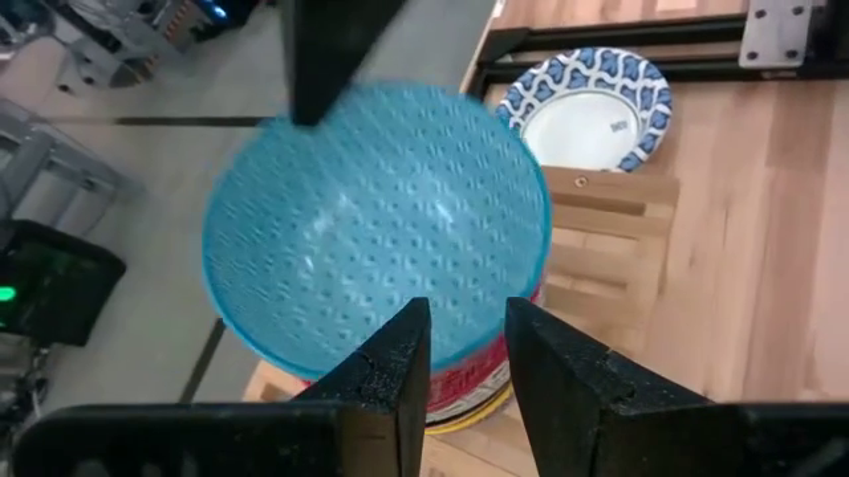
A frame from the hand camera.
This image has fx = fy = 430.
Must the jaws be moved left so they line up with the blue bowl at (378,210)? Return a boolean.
True
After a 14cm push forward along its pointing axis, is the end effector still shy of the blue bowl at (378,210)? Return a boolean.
False
